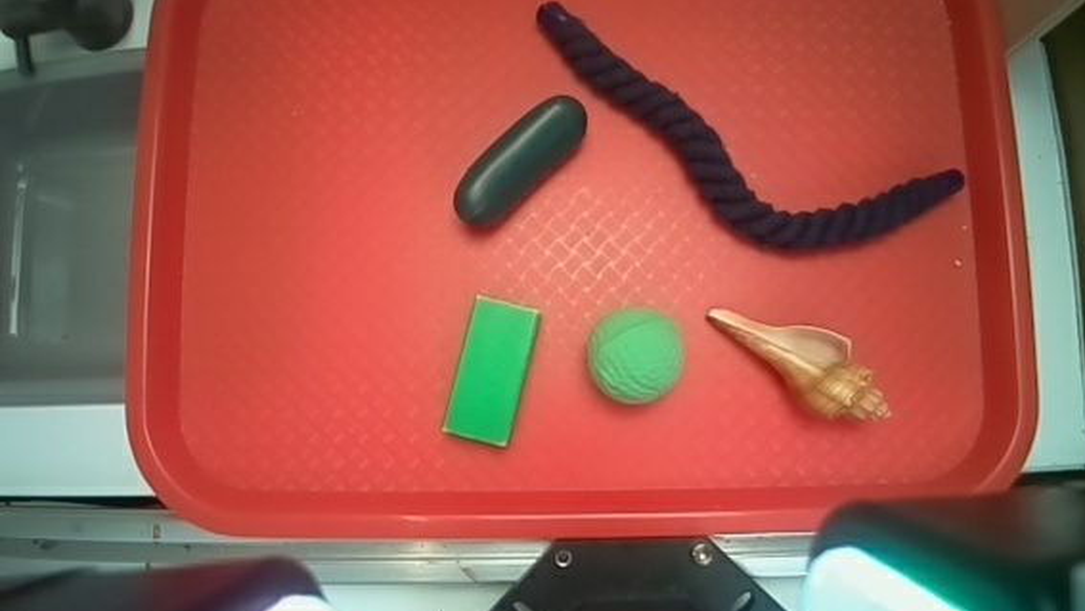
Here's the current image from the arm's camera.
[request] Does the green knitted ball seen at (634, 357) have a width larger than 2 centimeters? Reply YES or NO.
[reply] YES.
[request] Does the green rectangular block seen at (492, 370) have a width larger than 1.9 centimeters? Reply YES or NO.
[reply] YES.
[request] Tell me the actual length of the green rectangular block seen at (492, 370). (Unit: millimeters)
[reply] 62 millimeters.
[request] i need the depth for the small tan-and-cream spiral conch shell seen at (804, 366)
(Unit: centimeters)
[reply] 27.1 centimeters.
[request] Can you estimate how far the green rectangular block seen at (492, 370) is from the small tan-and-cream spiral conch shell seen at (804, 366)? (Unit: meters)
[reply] 0.135 meters.
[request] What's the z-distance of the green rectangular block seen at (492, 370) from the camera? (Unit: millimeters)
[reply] 277 millimeters.
